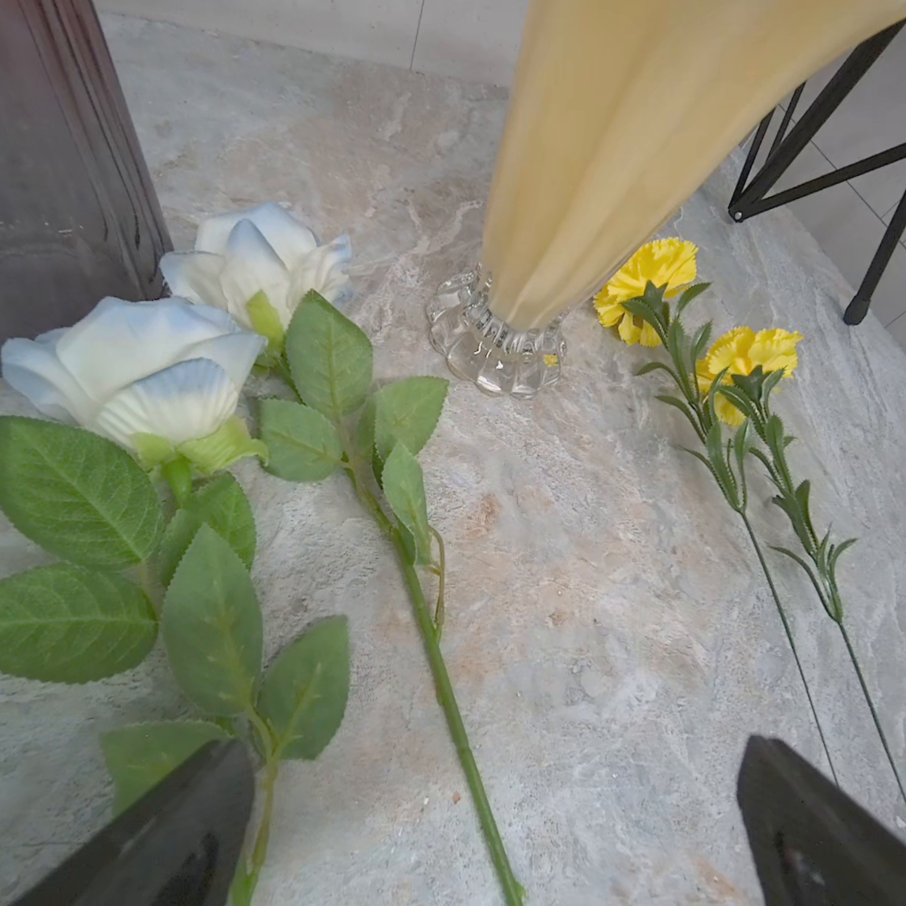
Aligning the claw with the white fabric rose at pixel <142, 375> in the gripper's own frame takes 0.121 meters left and 0.028 meters up.
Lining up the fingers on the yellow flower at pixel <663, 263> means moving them 0.109 meters right and 0.033 meters up.
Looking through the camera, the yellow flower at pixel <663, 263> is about 0.353 meters away.
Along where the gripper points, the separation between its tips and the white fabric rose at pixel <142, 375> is 0.110 meters.
